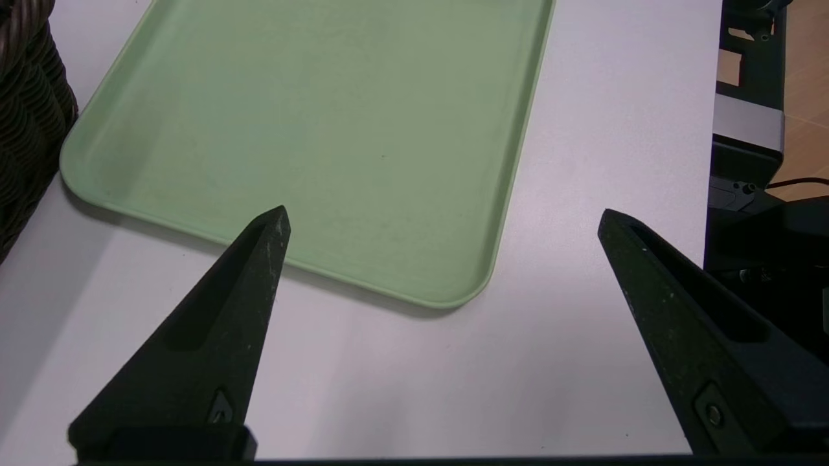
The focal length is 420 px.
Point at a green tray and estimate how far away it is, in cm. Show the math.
Pixel: (332, 107)
Edge pixels: (113, 66), (517, 159)
Size in pixels = sqrt((517 - 113)^2 + (159 - 66)^2) = 415 px
True size ≈ 27.4 cm
Distance from the camera = focal length * true size / size in pixels = 420 * 27.4 / 415 = 27.7 cm
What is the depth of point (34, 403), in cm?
22.0
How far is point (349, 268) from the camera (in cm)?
25.3
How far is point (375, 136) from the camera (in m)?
0.281
